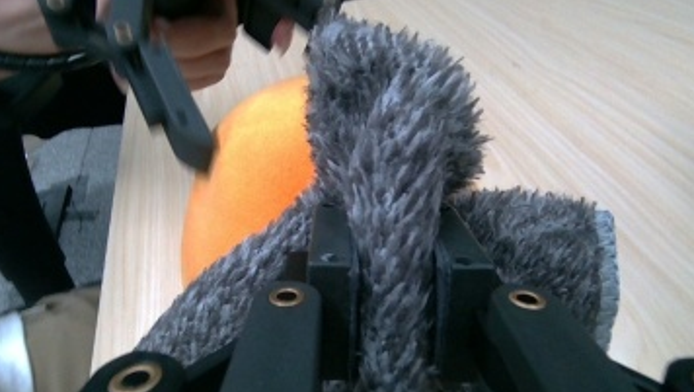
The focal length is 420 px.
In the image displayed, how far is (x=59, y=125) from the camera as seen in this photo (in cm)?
127.7

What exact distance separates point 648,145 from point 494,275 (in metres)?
0.281

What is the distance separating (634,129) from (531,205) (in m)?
0.257

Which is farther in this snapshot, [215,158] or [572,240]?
[215,158]

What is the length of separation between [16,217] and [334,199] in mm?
477

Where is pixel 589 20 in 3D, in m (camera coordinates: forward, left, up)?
(0.422, -0.240, 0.173)

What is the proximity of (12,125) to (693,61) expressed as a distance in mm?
554

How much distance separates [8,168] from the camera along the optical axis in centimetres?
39.5

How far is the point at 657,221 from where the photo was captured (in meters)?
0.240

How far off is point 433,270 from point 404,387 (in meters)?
0.021

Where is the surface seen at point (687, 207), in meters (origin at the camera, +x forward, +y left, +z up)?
(0.245, -0.195, -0.007)

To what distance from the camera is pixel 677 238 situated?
0.230m

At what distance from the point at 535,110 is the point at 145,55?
0.932 feet

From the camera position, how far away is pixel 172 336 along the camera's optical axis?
86 millimetres

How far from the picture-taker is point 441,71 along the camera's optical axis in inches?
3.47

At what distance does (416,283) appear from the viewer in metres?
0.077

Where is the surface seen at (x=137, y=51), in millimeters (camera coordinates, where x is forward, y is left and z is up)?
(133, 67, 46)

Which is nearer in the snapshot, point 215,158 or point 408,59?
point 408,59

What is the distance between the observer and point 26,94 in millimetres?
331

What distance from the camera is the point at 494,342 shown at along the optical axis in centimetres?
6.5

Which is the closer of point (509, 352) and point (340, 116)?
point (509, 352)

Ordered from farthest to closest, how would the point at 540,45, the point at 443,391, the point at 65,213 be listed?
1. the point at 65,213
2. the point at 540,45
3. the point at 443,391

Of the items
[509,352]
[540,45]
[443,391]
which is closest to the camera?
[509,352]
